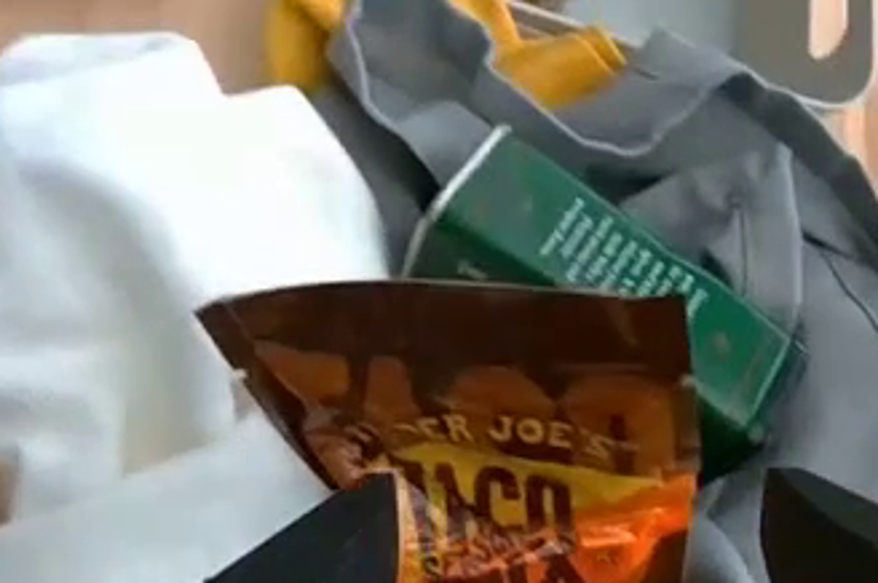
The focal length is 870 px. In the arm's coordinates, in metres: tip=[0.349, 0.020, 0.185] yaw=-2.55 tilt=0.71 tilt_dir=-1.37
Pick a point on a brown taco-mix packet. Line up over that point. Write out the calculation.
Brown taco-mix packet: pixel (504, 469)
Where the gripper would land: (442, 554)
Gap right in the image ≈ 0.005 m
Gap up in the image ≈ 0.012 m
Image right, in the arm's axes = (cos(yaw), sin(yaw)) = (cos(-2.55), sin(-2.55)) = (-0.830, -0.558)
Image up, in the arm's axes = (-sin(yaw), cos(yaw)) = (0.558, -0.830)
Move = gap right × image right + gap up × image up = 0.005 × (-0.830, -0.558) + 0.012 × (0.558, -0.830) = (0.003, -0.013) m
New position = tip + move = (0.349, 0.020) + (0.003, -0.013) = (0.352, 0.007) m
Length of the move = √(0.003² + (-0.013)²) = 0.013 m
Lined up already (within 0.02 m)? 0.013 < 0.02, so yes
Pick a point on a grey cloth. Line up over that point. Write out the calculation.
Grey cloth: pixel (876, 383)
Where the gripper would land: (442, 554)
Gap right in the image ≈ 0.104 m
Gap up in the image ≈ 0.042 m
Image right, in the arm's axes = (cos(yaw), sin(yaw)) = (cos(-2.55), sin(-2.55)) = (-0.830, -0.558)
Image up, in the arm's axes = (-sin(yaw), cos(yaw)) = (0.558, -0.830)
Move = gap right × image right + gap up × image up = 0.104 × (-0.830, -0.558) + 0.042 × (0.558, -0.830) = (-0.063, -0.093) m
New position = tip + move = (0.349, 0.020) + (-0.063, -0.093) = (0.286, -0.073) m
Length of the move = √((-0.063)² + (-0.093)²) = 0.112 m
Lined up already (within 0.02 m)? 0.112 ≥ 0.02, so no
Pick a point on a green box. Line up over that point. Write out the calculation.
Green box: pixel (611, 266)
Where the gripper would land: (442, 554)
Gap right in the image ≈ 0.030 m
Gap up in the image ≈ 0.058 m
Image right, in the arm's axes = (cos(yaw), sin(yaw)) = (cos(-2.55), sin(-2.55)) = (-0.830, -0.558)
Image up, in the arm's axes = (-sin(yaw), cos(yaw)) = (0.558, -0.830)
Move = gap right × image right + gap up × image up = 0.030 × (-0.830, -0.558) + 0.058 × (0.558, -0.830) = (0.007, -0.065) m
New position = tip + move = (0.349, 0.020) + (0.007, -0.065) = (0.356, -0.045) m
Length of the move = √(0.007² + (-0.065)²) = 0.065 m
Lined up already (within 0.02 m)? 0.065 ≥ 0.02, so no
